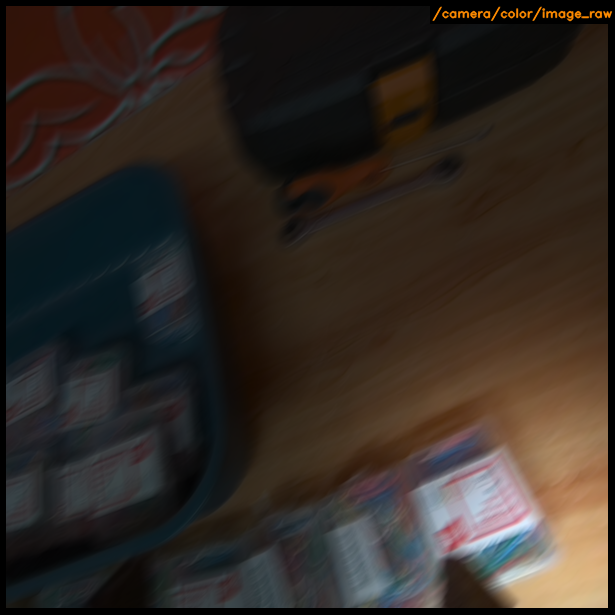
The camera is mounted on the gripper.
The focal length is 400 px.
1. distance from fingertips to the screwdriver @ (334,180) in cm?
26.4
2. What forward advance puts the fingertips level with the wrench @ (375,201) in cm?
25.1
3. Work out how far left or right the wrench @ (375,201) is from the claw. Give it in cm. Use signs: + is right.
5.6
